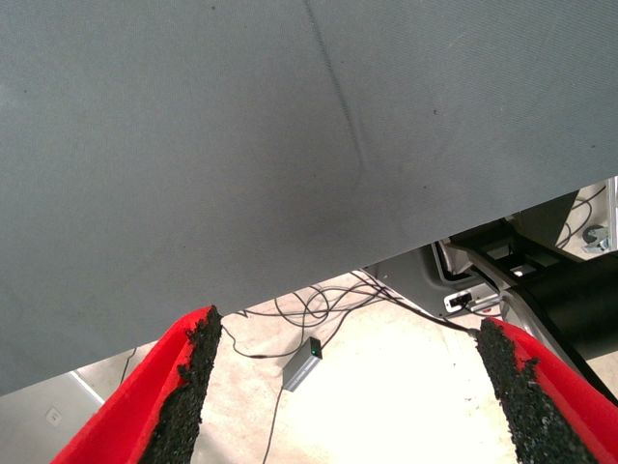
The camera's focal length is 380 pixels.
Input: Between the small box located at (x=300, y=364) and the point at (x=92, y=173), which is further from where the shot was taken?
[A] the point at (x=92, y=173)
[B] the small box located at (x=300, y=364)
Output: [B] the small box located at (x=300, y=364)
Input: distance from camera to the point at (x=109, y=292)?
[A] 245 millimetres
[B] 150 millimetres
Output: [A] 245 millimetres
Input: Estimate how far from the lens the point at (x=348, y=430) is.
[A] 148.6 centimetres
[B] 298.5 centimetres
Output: [A] 148.6 centimetres
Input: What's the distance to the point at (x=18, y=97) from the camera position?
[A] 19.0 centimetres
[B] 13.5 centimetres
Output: [A] 19.0 centimetres
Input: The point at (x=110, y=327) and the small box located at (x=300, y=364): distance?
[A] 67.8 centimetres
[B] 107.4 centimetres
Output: [B] 107.4 centimetres
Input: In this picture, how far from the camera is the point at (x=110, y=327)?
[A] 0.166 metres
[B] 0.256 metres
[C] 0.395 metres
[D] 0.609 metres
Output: [B] 0.256 metres
